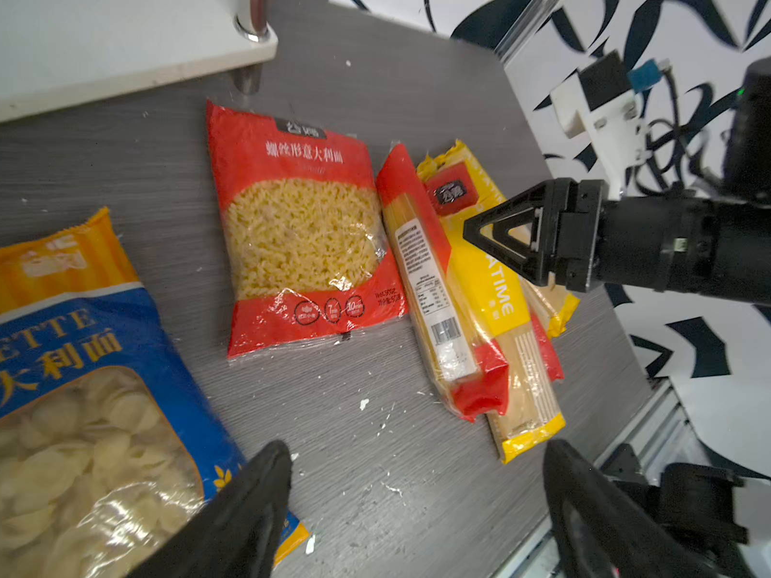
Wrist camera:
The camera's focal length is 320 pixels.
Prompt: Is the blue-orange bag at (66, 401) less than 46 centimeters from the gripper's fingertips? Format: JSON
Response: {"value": true}

